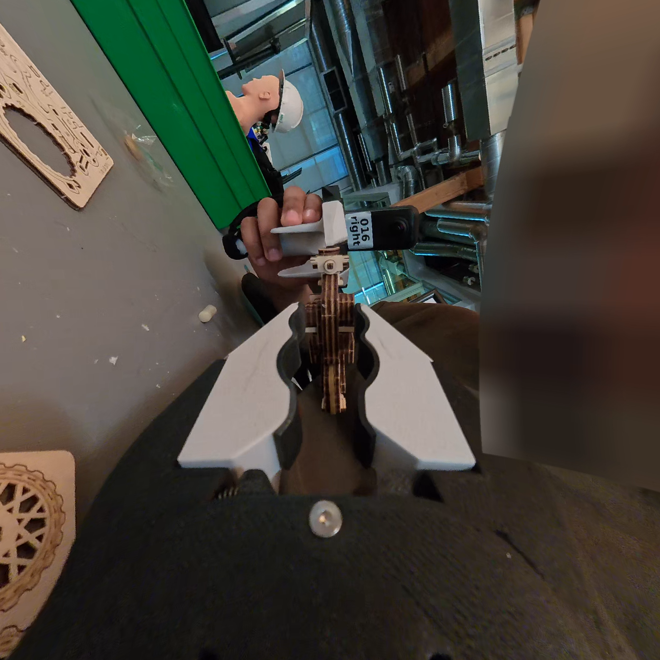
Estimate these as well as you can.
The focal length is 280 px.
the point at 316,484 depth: 230 mm
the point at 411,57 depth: 3564 mm
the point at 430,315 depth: 359 mm
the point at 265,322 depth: 420 mm
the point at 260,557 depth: 45 mm
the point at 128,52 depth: 301 mm
